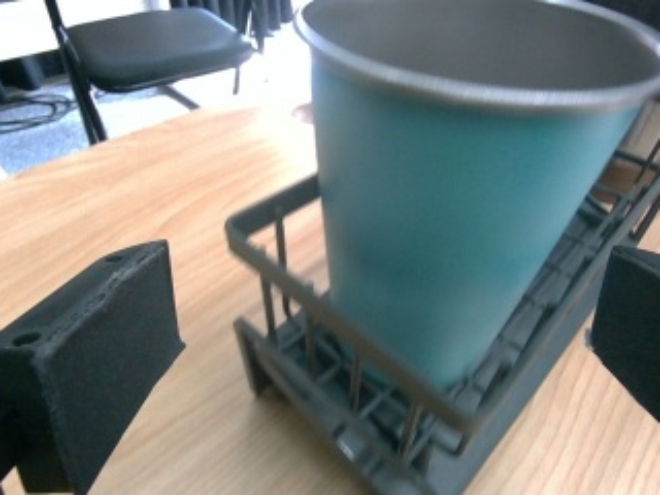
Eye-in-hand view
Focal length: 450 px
Operator: Depth to the spot at pixel 122,67, please.
(A) 60.3cm
(B) 93.4cm
Robot: B
Operator: The teal metal cup at 463,196 further away than the spot at pixel 599,21?
(A) Yes
(B) No
Robot: B
Operator: Please report the distance between the lens and the spot at pixel 223,413.
(A) 20.3cm
(B) 31.3cm
Robot: A
Operator: What's the depth of the spot at pixel 533,27 in this frame?
(A) 7.1cm
(B) 13.1cm
Robot: B
Operator: Let me know the depth of the spot at pixel 256,409.
(A) 20.4cm
(B) 12.7cm
Robot: A
Operator: Need the farther of the spot at pixel 163,27 and the spot at pixel 407,477 from the camera.
(A) the spot at pixel 407,477
(B) the spot at pixel 163,27
Robot: B
